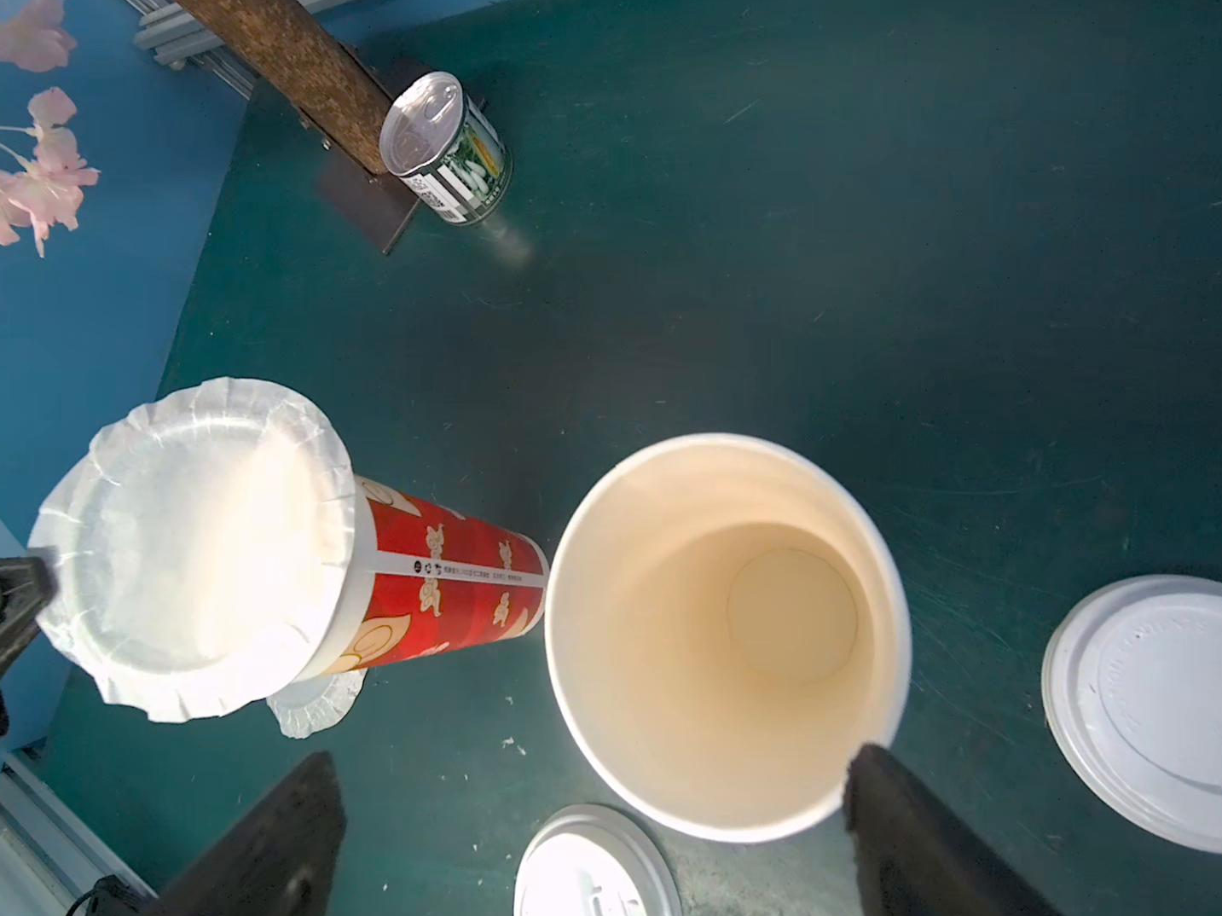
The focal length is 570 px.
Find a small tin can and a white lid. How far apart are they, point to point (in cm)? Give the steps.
Small tin can: at (440, 142), depth ≈ 39.4 cm
White lid: at (593, 898), depth ≈ 28.6 cm
Difference in the image plane ≈ 42.1 cm
Depth difference = 39.4 − 28.6 = 10.8 cm
Distance = √(difference in the image plane² + depth difference²) = √(42.1² + 10.8²) = 43.5 cm
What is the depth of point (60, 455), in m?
0.557
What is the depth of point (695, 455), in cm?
15.4
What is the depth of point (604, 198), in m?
0.398
